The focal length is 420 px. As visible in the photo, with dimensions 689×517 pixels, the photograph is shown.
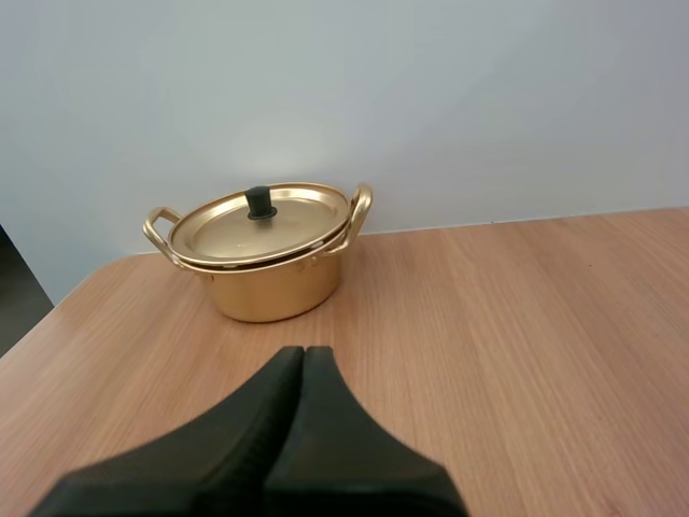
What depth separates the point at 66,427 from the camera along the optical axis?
0.30 m

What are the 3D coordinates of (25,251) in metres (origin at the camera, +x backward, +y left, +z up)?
(-0.526, 0.415, 0.008)

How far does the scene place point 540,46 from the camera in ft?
1.27

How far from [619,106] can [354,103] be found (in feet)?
0.87

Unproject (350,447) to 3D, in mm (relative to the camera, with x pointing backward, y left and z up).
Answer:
(-62, 0, -28)

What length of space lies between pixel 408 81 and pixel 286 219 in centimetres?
18.3

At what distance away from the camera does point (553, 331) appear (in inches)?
12.55

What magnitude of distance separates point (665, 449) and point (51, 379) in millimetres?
437

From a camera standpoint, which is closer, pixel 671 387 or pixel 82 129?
pixel 671 387

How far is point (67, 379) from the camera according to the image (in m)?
0.34

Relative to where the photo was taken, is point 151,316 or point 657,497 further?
point 151,316

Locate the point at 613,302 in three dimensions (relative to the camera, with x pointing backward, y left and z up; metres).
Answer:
(-0.339, -0.213, -0.036)

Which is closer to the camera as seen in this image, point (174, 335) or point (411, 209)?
point (174, 335)

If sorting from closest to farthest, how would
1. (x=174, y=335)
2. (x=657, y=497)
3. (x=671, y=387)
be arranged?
(x=657, y=497), (x=671, y=387), (x=174, y=335)

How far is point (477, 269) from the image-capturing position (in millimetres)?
404

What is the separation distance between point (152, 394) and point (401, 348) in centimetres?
19.2

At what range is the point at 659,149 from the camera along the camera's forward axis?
0.43 metres

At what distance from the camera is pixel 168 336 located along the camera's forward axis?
37.3 cm

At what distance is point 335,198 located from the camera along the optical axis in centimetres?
39.2

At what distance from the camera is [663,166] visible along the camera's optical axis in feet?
1.45

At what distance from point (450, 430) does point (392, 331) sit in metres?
0.10

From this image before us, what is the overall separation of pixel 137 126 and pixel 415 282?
0.33 m

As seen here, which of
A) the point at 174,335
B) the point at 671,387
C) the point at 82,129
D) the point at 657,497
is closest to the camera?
the point at 657,497
